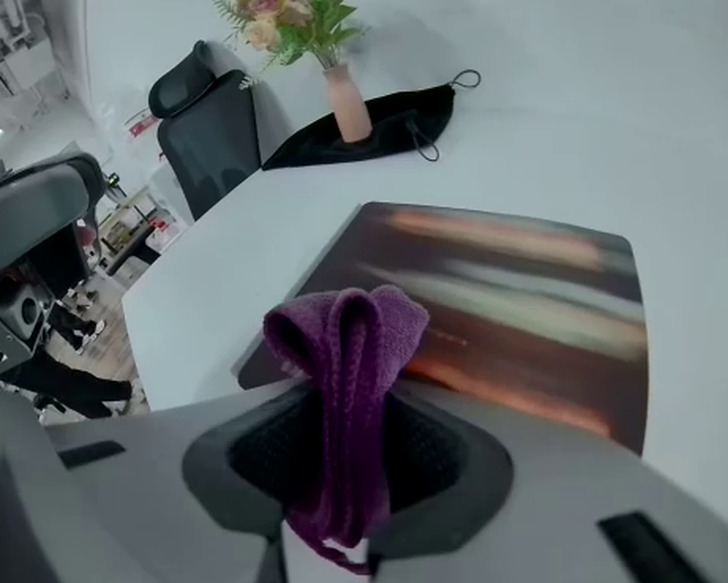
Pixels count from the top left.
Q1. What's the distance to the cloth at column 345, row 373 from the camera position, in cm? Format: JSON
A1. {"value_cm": 10}

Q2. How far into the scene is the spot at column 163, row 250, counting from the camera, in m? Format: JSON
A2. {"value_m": 1.31}

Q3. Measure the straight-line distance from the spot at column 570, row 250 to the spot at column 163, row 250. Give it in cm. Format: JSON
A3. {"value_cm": 193}

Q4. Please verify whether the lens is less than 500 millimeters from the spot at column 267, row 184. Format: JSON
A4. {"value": true}

